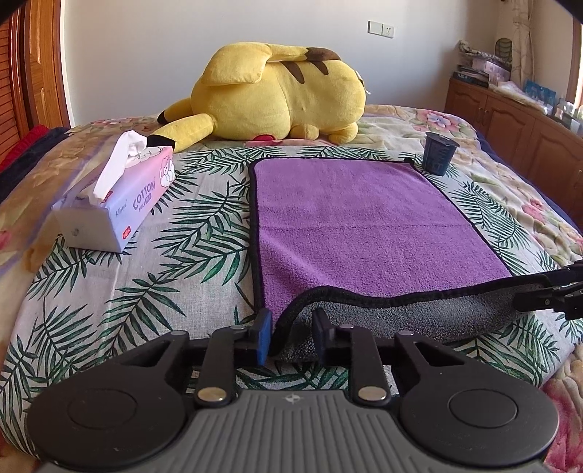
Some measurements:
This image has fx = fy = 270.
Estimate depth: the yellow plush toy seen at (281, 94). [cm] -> About 47.4 centimeters.
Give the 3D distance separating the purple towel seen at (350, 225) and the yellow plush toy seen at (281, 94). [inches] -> About 14.2 inches.
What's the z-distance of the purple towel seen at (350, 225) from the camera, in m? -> About 0.272 meters.
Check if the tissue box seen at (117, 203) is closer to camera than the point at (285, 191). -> Yes.
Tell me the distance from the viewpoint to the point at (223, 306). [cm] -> About 18.9 centimeters.
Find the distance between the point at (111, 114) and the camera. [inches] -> About 46.3 inches.
